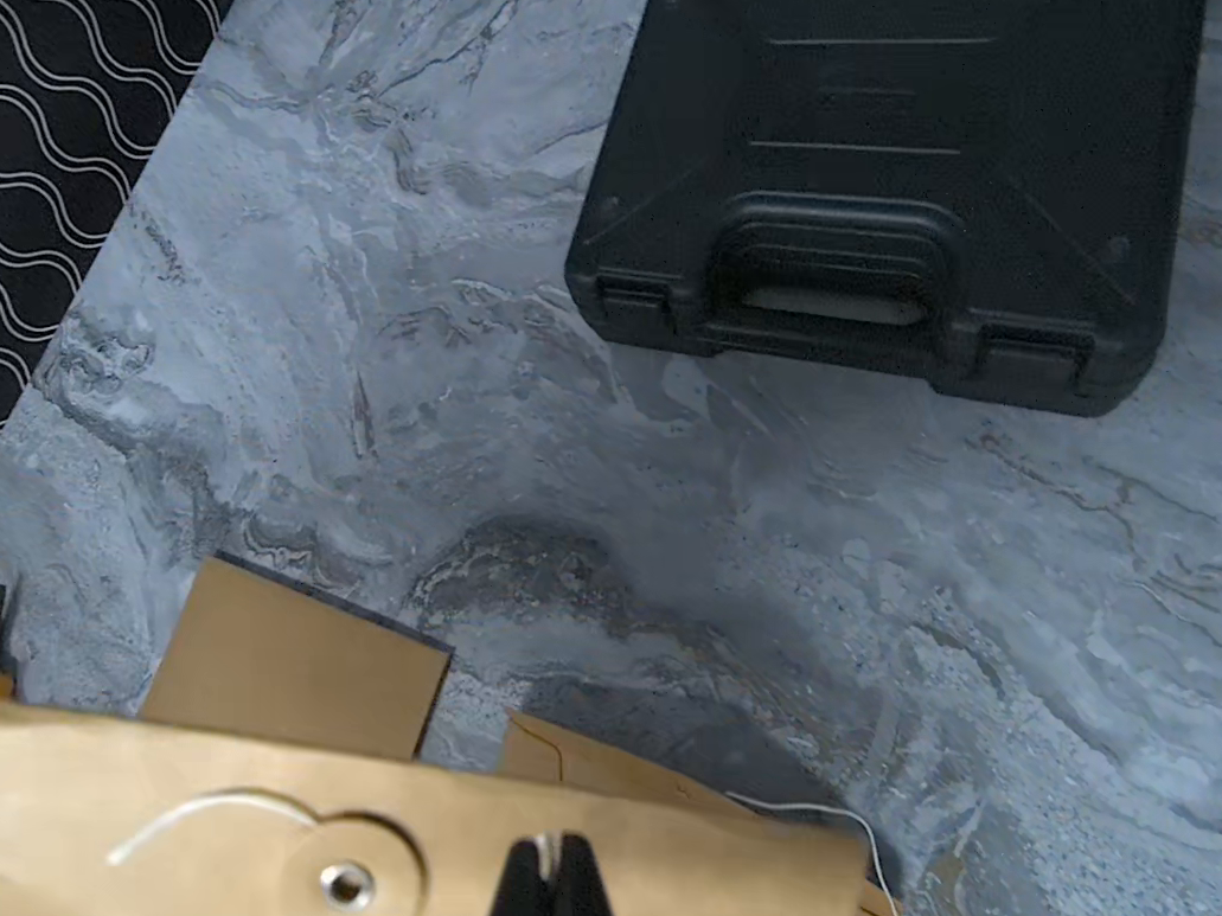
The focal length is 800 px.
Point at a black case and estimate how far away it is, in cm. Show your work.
Location: (887, 185)
Opposite edges: (620, 92), (1183, 171)
Size in pixels = √((1183 - 620)² + (171 - 92)²) = 569 px
Actual size ≈ 23.2 cm
Distance from the camera = focal length · actual size / size in pixels = 800 · 23.2 / 569 = 32.6 cm
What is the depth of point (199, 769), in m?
0.13
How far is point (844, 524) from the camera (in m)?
0.35
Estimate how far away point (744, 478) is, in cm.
37.5
